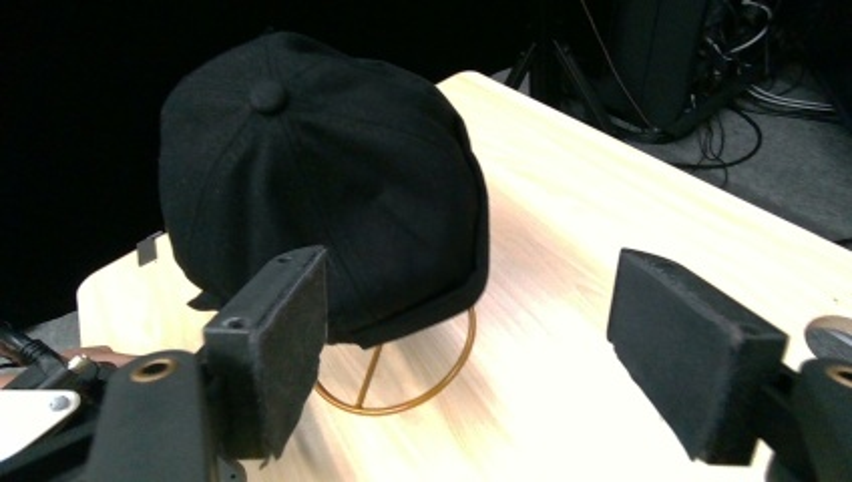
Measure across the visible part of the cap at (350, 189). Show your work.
Real size ≈ 15.9 cm
Opposite edges: (159, 189), (485, 189)
Size in pixels = 485 − 159 = 326 px
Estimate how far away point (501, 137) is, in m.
0.54
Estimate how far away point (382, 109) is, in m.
0.20
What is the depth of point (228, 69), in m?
0.20
